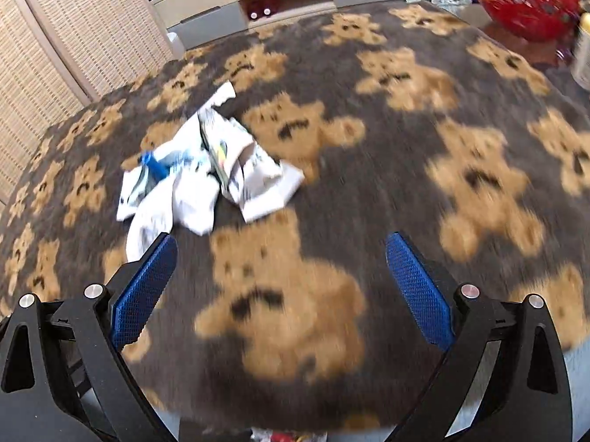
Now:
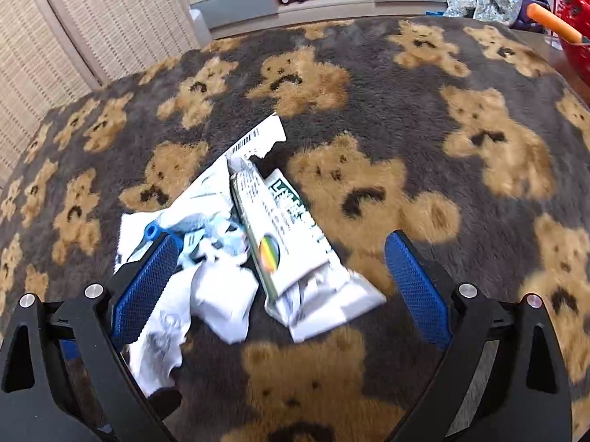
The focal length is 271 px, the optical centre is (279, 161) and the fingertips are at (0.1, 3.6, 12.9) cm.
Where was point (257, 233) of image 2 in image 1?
[215, 146]
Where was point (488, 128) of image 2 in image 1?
[395, 72]
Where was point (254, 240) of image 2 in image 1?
[213, 152]
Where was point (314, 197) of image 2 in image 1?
[259, 132]
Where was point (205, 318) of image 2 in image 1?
[183, 219]
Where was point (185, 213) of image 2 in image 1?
[168, 152]
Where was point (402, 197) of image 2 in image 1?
[321, 122]
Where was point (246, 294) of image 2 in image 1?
[211, 193]
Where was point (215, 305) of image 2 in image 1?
[190, 203]
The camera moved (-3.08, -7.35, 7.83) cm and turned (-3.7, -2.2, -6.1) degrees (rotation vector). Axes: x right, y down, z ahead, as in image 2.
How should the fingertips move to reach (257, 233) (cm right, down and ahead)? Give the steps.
Match in image 1: (215, 146)
Lens distortion: small
With the camera's turn undone = (215, 146) rotated by (3.7, 2.2, 6.1) degrees = (228, 122)
Disparity in y = 122 − 233 = -111 px
Pixels from centre = 122 − 161 = -39 px
Depth = (focal length × move down − pixels from centre × move ahead) ÷ disparity = (271 × (-7.35) − (-39) × 7.83) ÷ (-111) = (-1991.85 − (-305.37)) ÷ (-111) = -1686.48 ÷ (-111) = 15.2 cm
Right of the camera = (x − centre x) × depth ÷ focal length = (257 − 279) × 15.2 ÷ 271 = -1.2 cm
Down from the camera = (y − centre y) × depth ÷ focal length = (233 − 161) × 15.2 ÷ 271 = 4.0 cm
From the fingertips = (right, down, depth) − fingertips = (-1.2, 4.0, 15.2) − (0.1, 3.6, 12.9) = (-1.3, 0.4, 2.3) cm
Between the fingers? no
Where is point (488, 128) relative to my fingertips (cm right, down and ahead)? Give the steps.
Match in image 1: (395, 72)
Lens distortion: too large to triangulate
Estimated depth ≈ 18.3 cm
Right of the camera ≈ 18.2 cm
Down from the camera ≈ -2.9 cm
From the fingertips = (right, down, depth) − fingertips = (18.2, -2.9, 18.3) − (0.1, 3.6, 12.9) = (18.1, -6.5, 5.4) cm
Between the fingers? no
